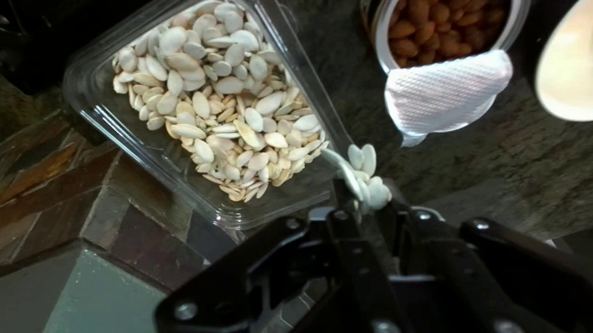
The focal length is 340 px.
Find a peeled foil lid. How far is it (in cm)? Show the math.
Position in the image: (441, 94)
Endpoints: (388, 110), (504, 88)
Apparent size = sqrt((504 - 388)**2 + (110 - 88)**2) = 118 px
Actual size ~ 7.5 cm
Distance = focal length * actual size / apparent size = 340 * 7.5 / 118 = 21.6 cm
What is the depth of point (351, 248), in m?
0.100
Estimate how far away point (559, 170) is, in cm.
38.0
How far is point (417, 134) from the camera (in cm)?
24.2
